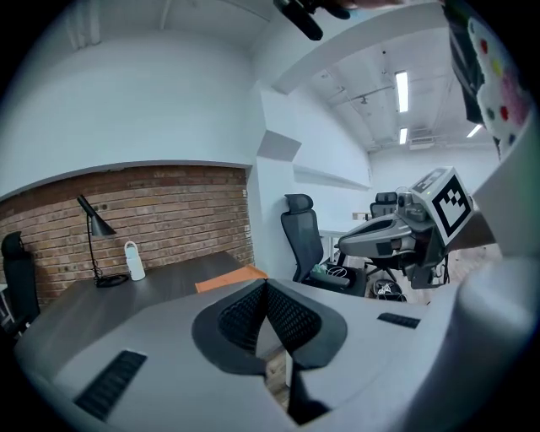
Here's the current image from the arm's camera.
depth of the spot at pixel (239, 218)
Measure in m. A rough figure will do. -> Roughly 1.10m
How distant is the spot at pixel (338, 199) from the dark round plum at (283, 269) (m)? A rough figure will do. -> I can't tell, because I don't see any dark round plum.
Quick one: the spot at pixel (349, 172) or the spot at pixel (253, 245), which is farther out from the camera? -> The spot at pixel (349, 172)
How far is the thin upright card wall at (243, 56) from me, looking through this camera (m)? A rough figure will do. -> The camera can't see the thin upright card wall from here.
